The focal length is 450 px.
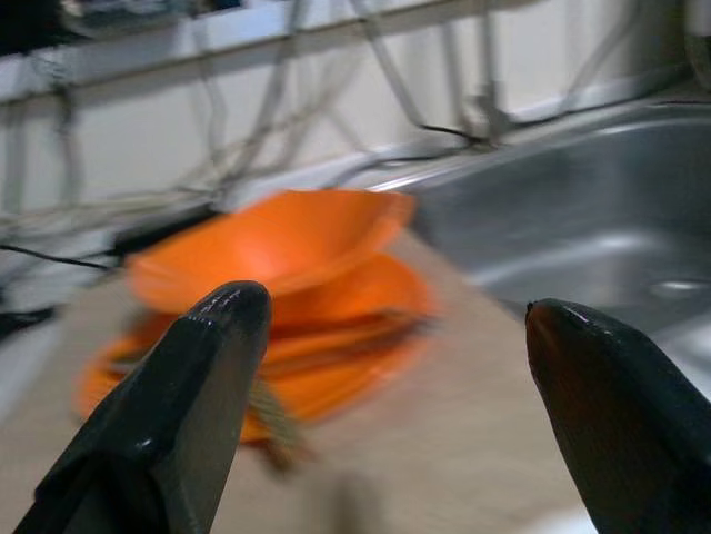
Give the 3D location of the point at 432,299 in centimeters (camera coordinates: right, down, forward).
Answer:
(5.0, 2.2, 30.5)

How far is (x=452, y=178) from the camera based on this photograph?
59.6 cm

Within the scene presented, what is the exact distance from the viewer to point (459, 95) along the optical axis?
66.5cm

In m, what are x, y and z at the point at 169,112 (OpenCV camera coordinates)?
(-0.235, -0.192, 0.551)

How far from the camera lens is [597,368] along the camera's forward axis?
0.242 feet

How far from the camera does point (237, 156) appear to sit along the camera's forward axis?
0.597 metres

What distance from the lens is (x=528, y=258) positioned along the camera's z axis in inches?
26.64

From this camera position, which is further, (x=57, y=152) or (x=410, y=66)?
(x=410, y=66)

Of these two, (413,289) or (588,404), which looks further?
(413,289)

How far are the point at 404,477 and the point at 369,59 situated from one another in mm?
557

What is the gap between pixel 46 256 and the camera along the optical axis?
54.3cm

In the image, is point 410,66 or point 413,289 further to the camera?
point 410,66

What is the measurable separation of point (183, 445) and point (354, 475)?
15.5cm

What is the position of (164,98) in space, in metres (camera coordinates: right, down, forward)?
(-0.237, -0.207, 0.544)

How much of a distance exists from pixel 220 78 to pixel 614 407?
23.25 inches

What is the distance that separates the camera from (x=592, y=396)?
7.5 centimetres

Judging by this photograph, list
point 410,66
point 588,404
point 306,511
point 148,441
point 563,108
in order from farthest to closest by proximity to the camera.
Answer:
point 563,108, point 410,66, point 306,511, point 588,404, point 148,441

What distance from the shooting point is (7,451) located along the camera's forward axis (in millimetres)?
262

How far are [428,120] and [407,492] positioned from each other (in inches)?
22.88

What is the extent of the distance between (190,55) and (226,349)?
546 millimetres

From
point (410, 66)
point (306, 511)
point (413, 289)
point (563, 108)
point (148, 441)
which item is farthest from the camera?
point (563, 108)

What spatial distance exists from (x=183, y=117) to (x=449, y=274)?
1.362ft

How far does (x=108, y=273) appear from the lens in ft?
1.658
